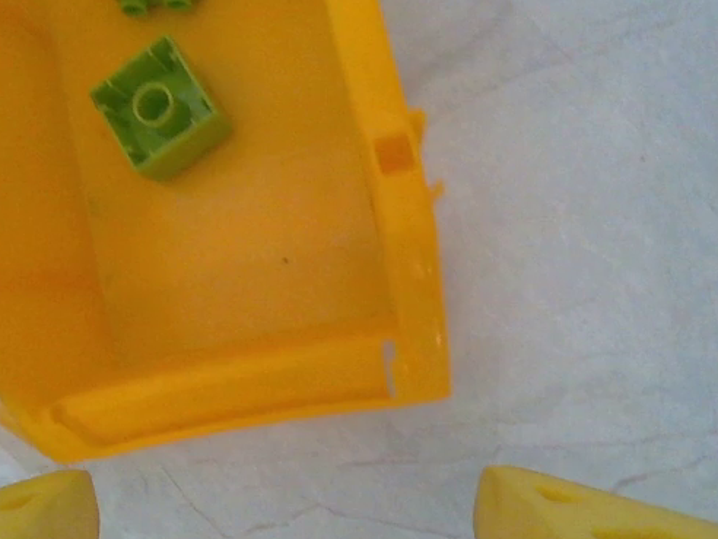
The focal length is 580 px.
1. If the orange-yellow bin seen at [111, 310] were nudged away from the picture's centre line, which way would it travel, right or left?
left
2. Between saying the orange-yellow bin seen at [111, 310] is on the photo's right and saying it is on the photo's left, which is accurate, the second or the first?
the second
